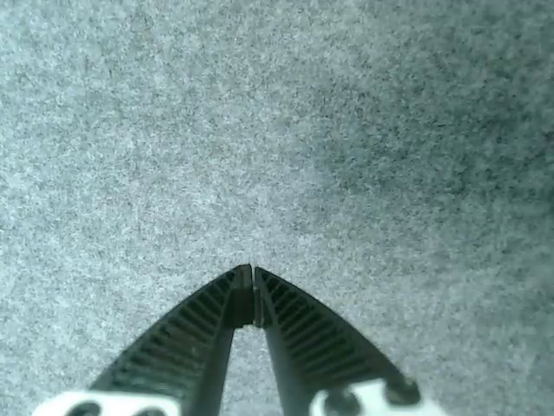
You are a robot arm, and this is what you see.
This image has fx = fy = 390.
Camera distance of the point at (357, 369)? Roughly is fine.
8 cm
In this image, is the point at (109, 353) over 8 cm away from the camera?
Yes
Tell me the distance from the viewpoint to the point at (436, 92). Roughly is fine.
16 cm
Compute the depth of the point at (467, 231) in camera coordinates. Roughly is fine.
17 cm
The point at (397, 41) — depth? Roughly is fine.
16 cm
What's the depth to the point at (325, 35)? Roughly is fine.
16 cm
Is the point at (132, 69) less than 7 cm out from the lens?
No
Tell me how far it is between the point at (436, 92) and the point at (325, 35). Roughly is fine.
5 cm
